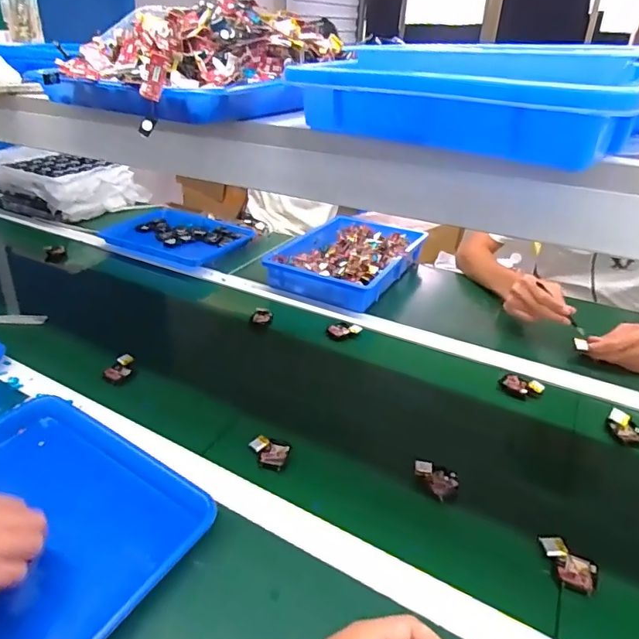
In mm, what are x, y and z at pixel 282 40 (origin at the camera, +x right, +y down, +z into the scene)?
(-31, -239, 402)

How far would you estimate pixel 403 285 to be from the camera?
3.545 ft

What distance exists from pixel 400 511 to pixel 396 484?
0.029 metres

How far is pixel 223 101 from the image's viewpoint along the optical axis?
1.147 ft

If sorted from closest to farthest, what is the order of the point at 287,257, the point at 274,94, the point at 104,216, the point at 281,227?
the point at 274,94, the point at 287,257, the point at 104,216, the point at 281,227

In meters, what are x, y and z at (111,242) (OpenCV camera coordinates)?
(-0.502, -0.187, 1.146)

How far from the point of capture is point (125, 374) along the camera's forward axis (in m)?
0.744

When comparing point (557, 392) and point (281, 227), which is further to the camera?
point (281, 227)

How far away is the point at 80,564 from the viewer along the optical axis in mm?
581

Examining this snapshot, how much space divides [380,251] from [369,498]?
1.850ft

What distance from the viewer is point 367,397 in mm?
826

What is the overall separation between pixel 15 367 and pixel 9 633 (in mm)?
382

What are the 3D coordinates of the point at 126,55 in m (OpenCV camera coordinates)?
(-0.157, -0.216, 0.377)

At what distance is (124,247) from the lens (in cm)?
113.5

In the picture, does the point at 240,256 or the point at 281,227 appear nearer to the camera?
the point at 240,256

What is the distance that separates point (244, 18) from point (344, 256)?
0.630 meters

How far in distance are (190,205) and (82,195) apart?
1.107m

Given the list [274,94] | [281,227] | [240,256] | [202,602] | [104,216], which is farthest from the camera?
[281,227]

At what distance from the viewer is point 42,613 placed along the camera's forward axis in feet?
1.711

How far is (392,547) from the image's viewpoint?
1.895ft

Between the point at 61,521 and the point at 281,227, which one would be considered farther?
the point at 281,227

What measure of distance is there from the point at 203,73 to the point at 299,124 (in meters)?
0.083

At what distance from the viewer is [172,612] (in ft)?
1.595
